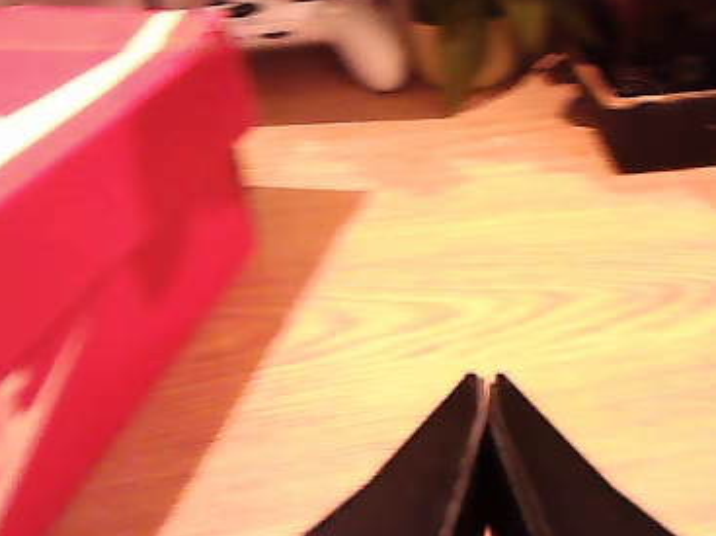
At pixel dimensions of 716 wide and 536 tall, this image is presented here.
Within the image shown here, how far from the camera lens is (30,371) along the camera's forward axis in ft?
0.923

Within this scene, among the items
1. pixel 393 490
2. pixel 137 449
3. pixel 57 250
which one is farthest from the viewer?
pixel 137 449

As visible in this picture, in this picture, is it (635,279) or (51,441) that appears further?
(635,279)

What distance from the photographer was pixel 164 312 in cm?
35.2

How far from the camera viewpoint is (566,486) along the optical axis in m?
0.095

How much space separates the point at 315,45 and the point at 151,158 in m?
0.281

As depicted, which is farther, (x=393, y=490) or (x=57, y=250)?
(x=57, y=250)

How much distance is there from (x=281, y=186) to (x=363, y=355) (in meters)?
0.153

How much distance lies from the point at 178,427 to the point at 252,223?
0.112m

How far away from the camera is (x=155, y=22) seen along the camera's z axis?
36.1 centimetres

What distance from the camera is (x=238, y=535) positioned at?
29.1 centimetres

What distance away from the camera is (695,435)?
28.9 centimetres

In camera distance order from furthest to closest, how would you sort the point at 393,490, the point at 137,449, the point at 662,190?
1. the point at 662,190
2. the point at 137,449
3. the point at 393,490

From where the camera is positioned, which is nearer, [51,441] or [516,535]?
[516,535]

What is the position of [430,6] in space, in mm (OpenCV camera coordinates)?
(40, -148, 493)

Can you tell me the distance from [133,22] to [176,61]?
4.4cm

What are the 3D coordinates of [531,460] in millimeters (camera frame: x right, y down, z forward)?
(20, 22, 101)

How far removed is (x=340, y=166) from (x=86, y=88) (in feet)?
0.596

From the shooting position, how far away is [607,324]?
341 millimetres

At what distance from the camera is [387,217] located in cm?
43.4

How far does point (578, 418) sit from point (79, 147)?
7.28 inches

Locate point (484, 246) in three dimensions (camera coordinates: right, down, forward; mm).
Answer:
(57, -10, 400)

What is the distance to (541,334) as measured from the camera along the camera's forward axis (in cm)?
34.4
